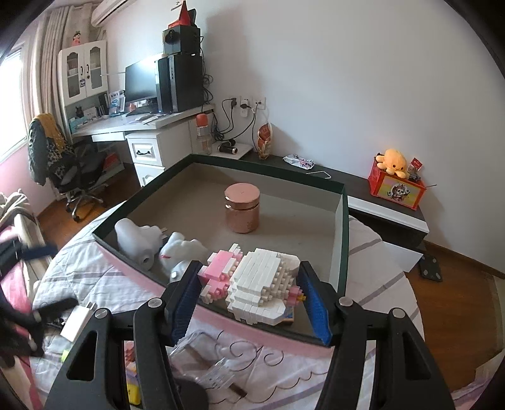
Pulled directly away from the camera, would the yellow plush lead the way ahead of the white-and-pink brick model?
yes
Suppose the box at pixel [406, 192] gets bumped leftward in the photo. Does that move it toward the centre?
yes
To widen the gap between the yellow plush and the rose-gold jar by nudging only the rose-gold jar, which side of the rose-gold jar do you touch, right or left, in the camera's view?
right
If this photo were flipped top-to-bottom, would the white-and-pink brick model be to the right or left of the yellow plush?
left
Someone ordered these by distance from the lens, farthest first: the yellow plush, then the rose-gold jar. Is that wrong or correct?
correct
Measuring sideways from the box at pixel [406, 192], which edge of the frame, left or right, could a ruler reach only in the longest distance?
left
